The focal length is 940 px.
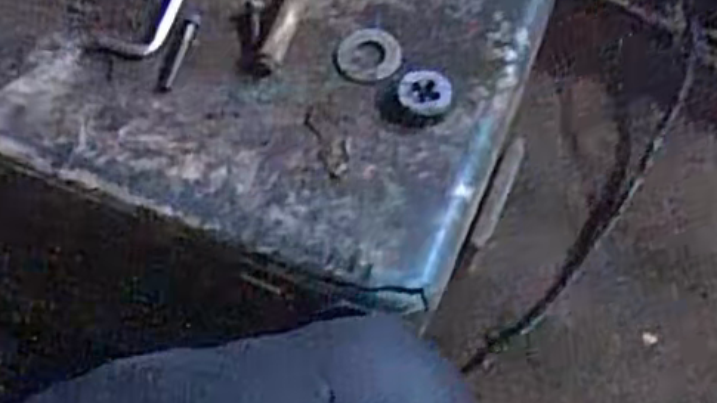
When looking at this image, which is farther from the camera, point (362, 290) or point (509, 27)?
point (509, 27)

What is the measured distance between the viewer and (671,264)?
37.53 inches

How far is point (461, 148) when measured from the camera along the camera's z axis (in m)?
0.601

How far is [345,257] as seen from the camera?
560mm

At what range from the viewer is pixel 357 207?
57.7 cm

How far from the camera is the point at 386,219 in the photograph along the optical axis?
0.573 metres

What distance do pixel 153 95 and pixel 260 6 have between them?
0.321ft

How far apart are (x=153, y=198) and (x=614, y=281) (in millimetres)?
536

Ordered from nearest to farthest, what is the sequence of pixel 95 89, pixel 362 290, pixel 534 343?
pixel 362 290 < pixel 95 89 < pixel 534 343

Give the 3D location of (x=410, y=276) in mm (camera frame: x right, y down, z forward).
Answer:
(30, 44, 557)

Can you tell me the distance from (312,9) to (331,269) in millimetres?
193

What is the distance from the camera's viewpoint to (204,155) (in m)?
0.591

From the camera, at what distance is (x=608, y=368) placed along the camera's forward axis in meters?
0.927

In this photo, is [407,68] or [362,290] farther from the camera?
[407,68]

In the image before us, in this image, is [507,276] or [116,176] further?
[507,276]

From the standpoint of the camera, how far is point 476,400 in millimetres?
843

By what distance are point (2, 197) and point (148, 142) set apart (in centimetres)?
9.7

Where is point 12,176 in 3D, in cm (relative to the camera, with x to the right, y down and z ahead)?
(-21.7, -1.6, 58.8)

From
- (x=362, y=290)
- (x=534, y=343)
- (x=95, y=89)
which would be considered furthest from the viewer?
(x=534, y=343)

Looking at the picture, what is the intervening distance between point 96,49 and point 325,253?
217 mm

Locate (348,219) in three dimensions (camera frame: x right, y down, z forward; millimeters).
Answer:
(-6, 11, 574)

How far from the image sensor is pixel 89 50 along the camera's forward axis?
629 millimetres

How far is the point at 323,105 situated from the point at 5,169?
8.08 inches
